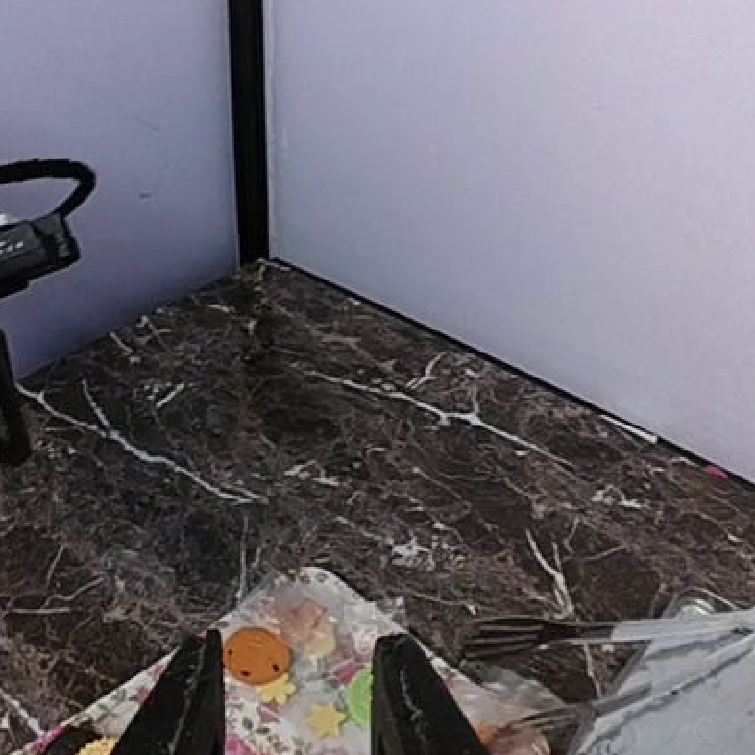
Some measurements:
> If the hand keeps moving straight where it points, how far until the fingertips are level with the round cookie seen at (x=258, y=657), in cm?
18.2
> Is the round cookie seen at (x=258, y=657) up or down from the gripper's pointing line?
down
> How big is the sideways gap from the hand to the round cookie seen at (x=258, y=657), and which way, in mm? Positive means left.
25
